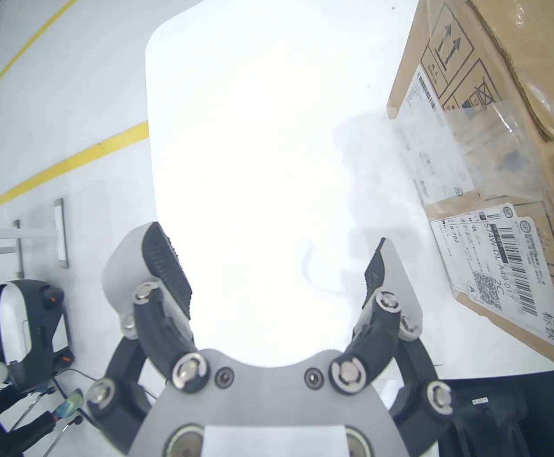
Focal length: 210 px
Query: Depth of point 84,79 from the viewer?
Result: 52.7 inches
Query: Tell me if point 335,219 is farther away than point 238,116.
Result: no
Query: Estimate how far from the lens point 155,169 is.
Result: 13.9 inches
